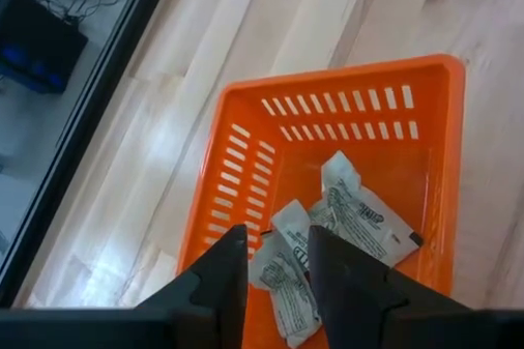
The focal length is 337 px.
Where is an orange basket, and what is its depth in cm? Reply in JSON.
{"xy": [246, 168], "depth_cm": 19.0}
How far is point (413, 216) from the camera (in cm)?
16.3
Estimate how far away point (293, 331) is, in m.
0.170
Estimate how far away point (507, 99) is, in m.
0.159
